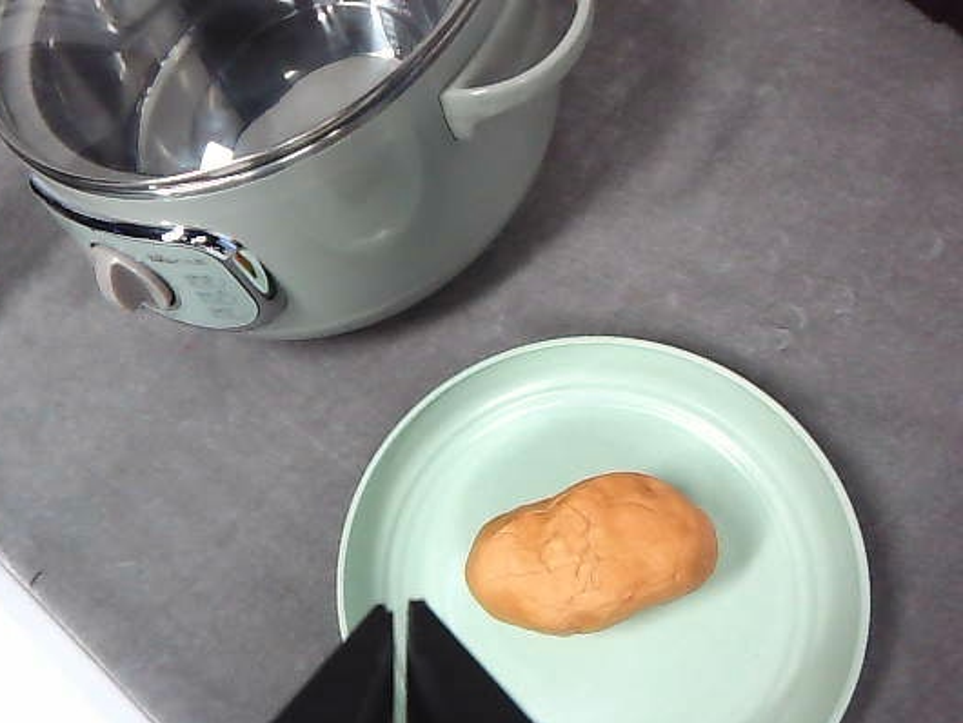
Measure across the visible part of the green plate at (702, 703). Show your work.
Real span ≈ 19.7 cm
Edge pixels: (356, 495), (864, 653)
Span in the image = √((864 − 356)² + (653 − 495)²) = 532 px
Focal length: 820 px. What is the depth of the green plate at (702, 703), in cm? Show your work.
Depth = focal length × real span / span in the image = 820 × 19.7 / 532 = 30.4 cm
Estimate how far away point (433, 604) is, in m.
0.351
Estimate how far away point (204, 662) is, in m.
0.377
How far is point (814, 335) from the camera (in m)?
0.352
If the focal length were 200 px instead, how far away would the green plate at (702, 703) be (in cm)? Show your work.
Depth = focal length × real span / span in the image = 200 × 19.7 / 532 = 7.4 cm
